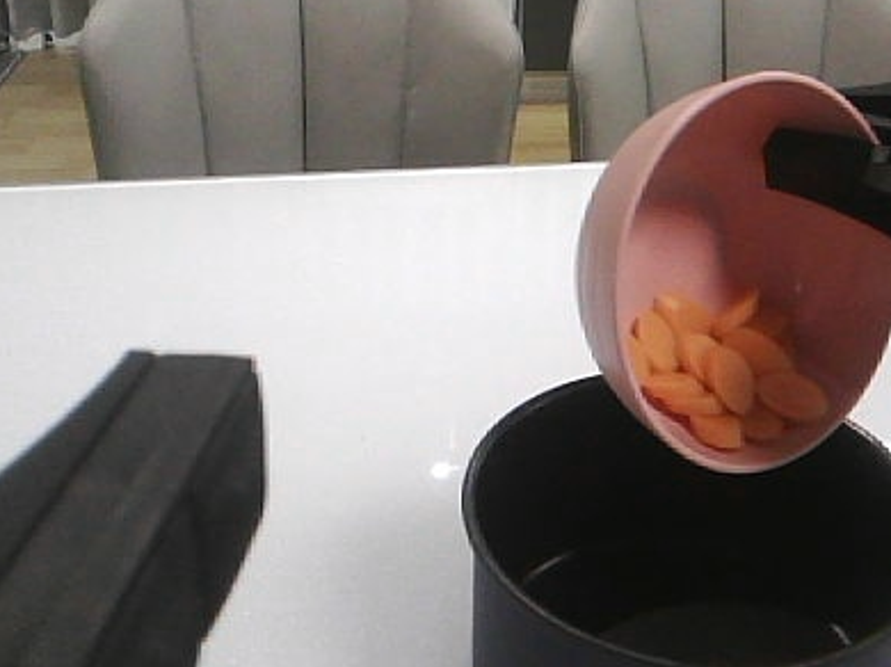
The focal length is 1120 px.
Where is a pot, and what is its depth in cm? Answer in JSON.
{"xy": [661, 599], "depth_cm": 48.0}
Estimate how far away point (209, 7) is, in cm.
129.5
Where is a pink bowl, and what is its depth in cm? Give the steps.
Position in the image: (681, 218)
Edges: (695, 93), (783, 459)
Size in pixels = √((783 − 695)² + (459 − 93)²) = 376 px
True size ≈ 12.8 cm
Distance = focal length × true size ÷ size in pixels = 1120 × 12.8 ÷ 376 = 38.1 cm
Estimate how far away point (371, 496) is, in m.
0.54
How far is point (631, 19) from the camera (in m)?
1.38
